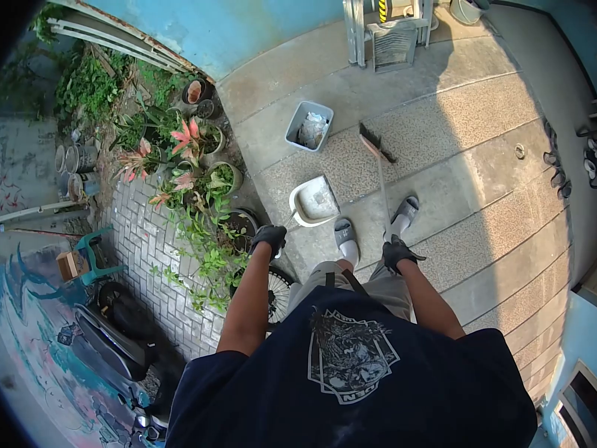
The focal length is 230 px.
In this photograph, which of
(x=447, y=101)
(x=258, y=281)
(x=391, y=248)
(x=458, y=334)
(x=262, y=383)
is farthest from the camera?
(x=447, y=101)

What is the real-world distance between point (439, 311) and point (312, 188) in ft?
3.431

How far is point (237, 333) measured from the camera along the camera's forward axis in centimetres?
36.6

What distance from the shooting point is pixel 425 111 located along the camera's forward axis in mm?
1127

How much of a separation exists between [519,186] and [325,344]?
1697mm

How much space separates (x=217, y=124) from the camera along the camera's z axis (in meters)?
1.541

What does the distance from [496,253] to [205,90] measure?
2402 mm

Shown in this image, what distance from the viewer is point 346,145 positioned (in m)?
1.281

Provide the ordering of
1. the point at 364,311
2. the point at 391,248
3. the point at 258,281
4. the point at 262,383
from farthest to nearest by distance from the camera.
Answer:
the point at 391,248 → the point at 258,281 → the point at 364,311 → the point at 262,383

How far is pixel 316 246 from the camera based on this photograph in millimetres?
1388

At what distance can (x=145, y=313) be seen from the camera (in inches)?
67.72

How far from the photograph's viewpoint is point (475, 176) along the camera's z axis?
110.1cm

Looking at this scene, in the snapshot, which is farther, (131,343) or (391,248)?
(131,343)

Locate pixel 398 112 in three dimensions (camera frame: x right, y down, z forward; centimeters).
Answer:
(59.1, -67.9, 117.2)

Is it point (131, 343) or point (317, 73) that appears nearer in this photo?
point (317, 73)

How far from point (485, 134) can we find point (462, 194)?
45.8cm

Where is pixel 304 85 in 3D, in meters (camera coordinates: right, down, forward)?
(0.025, -0.893, 1.290)

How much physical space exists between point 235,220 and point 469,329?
6.372 ft

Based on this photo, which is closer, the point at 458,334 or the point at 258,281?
the point at 458,334

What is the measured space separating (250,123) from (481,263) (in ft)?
5.983

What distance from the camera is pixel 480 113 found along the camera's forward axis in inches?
40.12

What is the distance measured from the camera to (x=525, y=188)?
99.4 centimetres

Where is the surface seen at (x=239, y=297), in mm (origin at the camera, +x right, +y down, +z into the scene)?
(-120, 146, 434)
